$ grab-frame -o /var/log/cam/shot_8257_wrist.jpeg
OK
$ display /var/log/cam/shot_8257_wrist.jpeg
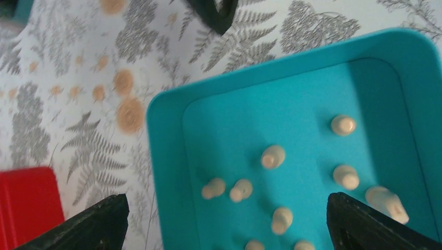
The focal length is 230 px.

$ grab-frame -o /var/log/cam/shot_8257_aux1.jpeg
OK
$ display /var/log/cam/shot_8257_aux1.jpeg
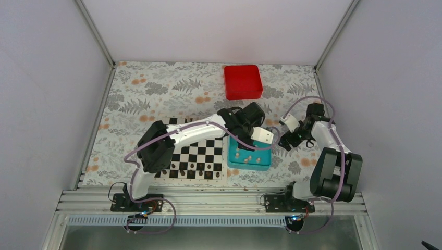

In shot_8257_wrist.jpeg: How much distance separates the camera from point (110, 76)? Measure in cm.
26.6
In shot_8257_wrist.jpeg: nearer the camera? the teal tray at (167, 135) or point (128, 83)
teal tray at (167, 135)
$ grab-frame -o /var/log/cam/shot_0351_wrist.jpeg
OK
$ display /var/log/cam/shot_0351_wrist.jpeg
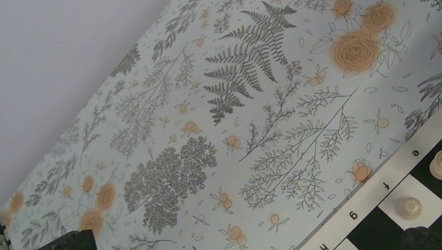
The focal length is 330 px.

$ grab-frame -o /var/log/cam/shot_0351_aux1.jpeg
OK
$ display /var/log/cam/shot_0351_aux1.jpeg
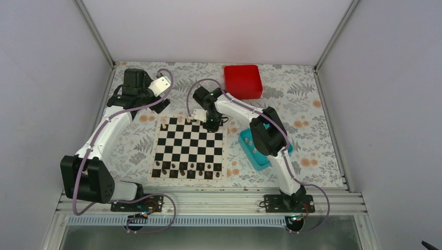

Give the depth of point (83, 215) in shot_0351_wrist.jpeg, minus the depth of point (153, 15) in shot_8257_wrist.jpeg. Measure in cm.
17.1
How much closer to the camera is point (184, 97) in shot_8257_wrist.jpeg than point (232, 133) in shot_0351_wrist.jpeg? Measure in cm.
15.3
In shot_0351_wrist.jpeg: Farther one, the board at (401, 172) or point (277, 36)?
point (277, 36)
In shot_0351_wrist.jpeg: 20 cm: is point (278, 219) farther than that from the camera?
Yep.
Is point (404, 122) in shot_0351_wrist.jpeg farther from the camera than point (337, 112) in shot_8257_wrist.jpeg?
Yep.
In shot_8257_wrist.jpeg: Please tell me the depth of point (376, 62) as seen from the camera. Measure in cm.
16.9
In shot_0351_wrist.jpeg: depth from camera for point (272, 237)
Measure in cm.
29.7
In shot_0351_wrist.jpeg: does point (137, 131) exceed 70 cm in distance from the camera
Nope.
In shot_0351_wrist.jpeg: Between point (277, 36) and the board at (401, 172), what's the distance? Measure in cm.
19.3
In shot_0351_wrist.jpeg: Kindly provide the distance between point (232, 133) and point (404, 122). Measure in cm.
16.6
